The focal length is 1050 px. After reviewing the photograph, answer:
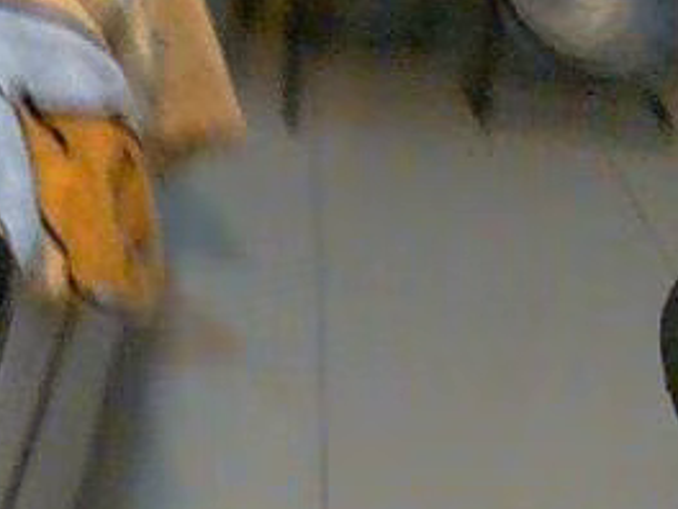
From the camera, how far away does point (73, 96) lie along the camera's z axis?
24.99 inches

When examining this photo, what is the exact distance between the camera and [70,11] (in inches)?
25.39

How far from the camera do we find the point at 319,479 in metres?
1.143

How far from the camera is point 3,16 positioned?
1.959 feet

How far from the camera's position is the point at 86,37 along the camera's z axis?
648 mm

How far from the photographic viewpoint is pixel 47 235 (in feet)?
1.988

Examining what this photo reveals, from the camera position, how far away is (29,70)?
0.608m

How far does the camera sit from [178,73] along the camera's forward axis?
3.729 ft
